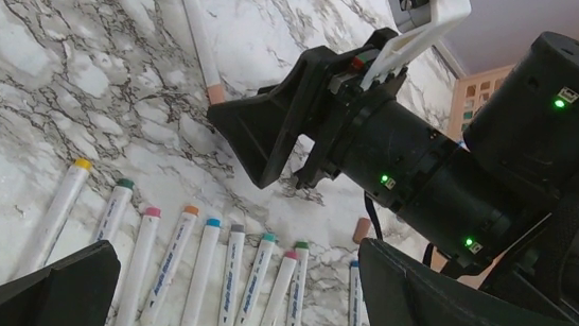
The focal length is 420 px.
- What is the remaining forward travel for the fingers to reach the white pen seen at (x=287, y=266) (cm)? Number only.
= 11.8
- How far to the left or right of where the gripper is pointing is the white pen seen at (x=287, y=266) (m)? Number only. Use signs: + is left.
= -0.037
